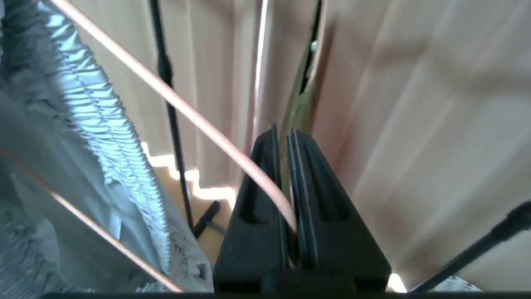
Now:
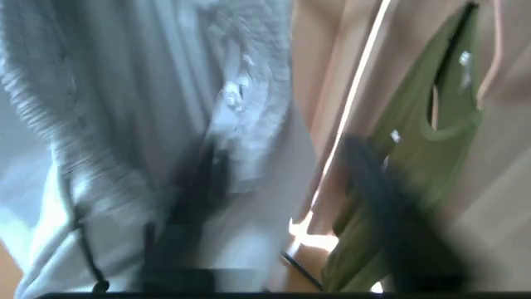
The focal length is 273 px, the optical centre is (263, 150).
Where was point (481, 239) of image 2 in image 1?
[385, 185]
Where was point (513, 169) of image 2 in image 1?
[392, 124]
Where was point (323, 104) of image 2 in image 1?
[235, 92]
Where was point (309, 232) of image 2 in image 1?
hidden
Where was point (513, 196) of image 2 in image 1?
[397, 145]
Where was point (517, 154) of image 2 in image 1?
[392, 111]
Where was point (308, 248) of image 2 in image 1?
hidden
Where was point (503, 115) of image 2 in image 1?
[375, 82]
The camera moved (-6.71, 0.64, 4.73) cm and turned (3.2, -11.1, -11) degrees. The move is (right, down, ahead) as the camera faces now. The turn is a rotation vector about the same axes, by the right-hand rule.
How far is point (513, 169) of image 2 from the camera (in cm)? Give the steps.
Match in image 1: (392, 124)
Lens distortion: small
Without the rotation = (392, 124) rotated by (-3.2, 11.1, 11) degrees = (465, 171)
Disparity in x = 465 - 513 = -48 px
Pixels from centre = 465 - 263 = 202 px
Depth = (focal length * move right - pixels from centre * move ahead) / disparity = (273 * (-6.71) - 202 * 4.73) / (-48) = (-1831.83 - 955.46) / (-48) = -2787.29 / (-48) = 58.1 cm
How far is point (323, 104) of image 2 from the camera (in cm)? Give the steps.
Match in image 1: (235, 92)
Lens distortion: small
Without the rotation = (235, 92) rotated by (-3.2, 11.1, 11) degrees = (298, 108)
Disparity in x = 298 - 323 = -25 px
Pixels from centre = 298 - 263 = 35 px
Depth = (focal length * move right - pixels from centre * move ahead) / disparity = (273 * (-6.71) - 35 * 4.73) / (-25) = (-1831.83 - 165.55) / (-25) = -1997.38 / (-25) = 79.9 cm
